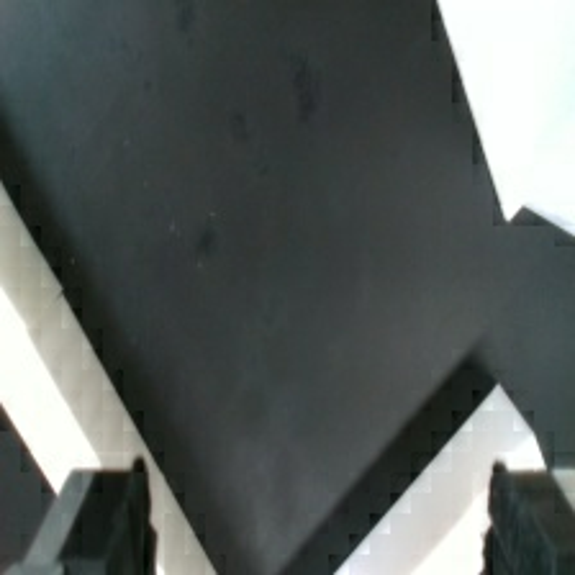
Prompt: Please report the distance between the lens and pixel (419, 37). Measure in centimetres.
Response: 17.8 centimetres

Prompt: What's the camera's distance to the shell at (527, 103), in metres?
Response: 0.183 metres

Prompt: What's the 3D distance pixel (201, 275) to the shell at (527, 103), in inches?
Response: 6.1 inches

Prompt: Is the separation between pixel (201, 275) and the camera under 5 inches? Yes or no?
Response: No

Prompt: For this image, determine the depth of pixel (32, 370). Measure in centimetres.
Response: 16.0 centimetres

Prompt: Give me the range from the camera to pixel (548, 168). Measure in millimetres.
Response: 187 millimetres

